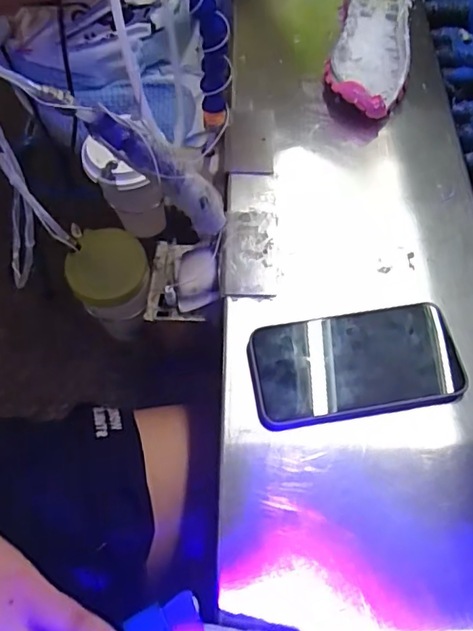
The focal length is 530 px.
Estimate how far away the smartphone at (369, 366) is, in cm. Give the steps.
Opposite edges: (252, 381), (455, 348)
Actual size across the line of sight ~ 16.2 cm
Size in the image = sqrt((455 - 252)**2 + (381 - 348)**2) = 206 px
Depth = focal length * actual size / size in the image = 530 * 16.2 / 206 = 41.7 cm
